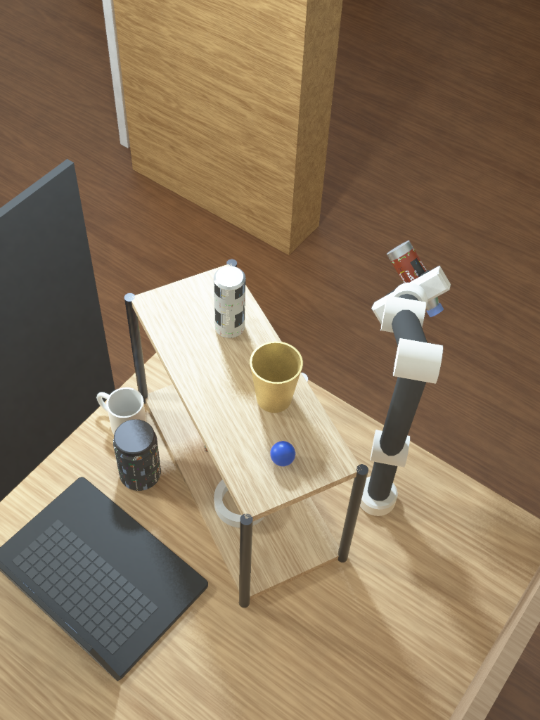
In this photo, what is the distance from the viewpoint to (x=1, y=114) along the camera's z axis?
339.1cm

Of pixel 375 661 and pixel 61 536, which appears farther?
pixel 61 536

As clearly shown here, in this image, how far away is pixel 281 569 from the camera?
5.373 feet

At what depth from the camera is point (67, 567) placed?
5.351 ft

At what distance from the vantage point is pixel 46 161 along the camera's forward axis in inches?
127.52

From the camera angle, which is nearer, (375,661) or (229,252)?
(375,661)

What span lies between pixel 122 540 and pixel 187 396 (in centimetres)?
35.7

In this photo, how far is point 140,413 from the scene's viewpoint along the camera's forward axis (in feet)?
5.797

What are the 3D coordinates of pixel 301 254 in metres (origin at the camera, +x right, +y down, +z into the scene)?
(0.105, -0.355, 3.001)

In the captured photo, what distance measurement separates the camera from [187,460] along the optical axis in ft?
5.806

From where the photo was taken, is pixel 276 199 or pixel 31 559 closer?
pixel 31 559

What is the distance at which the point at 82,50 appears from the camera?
143.85 inches

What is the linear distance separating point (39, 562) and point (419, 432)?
1291mm

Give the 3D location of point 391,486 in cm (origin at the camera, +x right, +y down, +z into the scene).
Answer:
(23.6, 24.5, 172.8)

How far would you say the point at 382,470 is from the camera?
5.315 ft

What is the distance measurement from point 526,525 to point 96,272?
1.708 m

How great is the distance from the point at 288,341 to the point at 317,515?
1.125 meters
